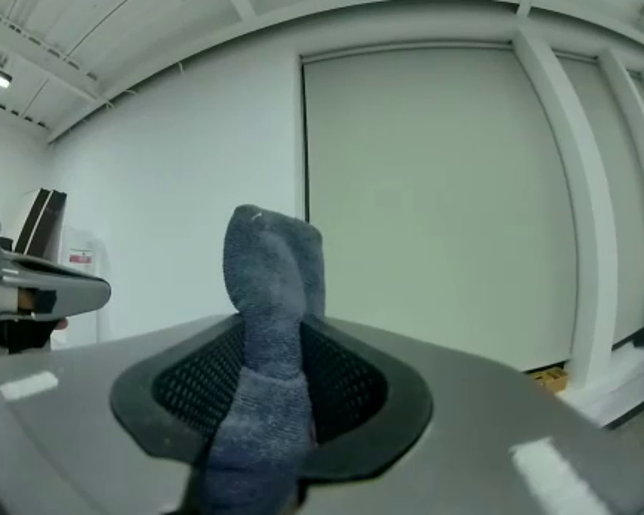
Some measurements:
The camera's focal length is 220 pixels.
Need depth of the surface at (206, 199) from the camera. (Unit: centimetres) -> I'd estimate 107.1 cm.
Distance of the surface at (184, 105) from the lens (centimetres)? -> 109.0 cm from the camera.
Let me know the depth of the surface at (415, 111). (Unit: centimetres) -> The depth is 103.5 cm.
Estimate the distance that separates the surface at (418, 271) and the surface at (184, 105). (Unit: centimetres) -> Straight line: 179.1 cm.
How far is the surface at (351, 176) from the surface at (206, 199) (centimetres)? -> About 80.7 cm.
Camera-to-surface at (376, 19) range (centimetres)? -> Its depth is about 85.0 cm.
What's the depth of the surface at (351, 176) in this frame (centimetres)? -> Roughly 112.1 cm.
